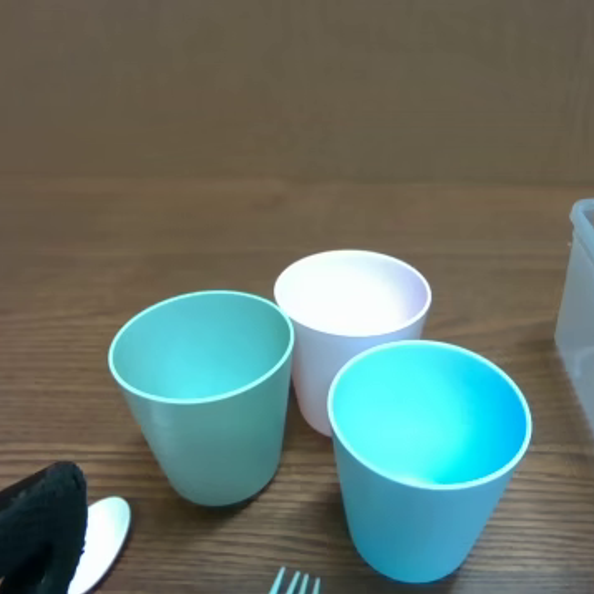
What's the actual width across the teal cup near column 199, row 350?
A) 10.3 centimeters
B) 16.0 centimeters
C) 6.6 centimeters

C

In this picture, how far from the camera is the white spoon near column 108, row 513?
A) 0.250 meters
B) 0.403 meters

A

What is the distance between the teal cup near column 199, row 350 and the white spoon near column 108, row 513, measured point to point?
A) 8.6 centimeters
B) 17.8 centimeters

A

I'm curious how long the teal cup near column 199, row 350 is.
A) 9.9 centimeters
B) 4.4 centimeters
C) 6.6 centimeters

A

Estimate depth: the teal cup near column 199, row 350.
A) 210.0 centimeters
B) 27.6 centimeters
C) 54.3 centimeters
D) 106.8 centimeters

B

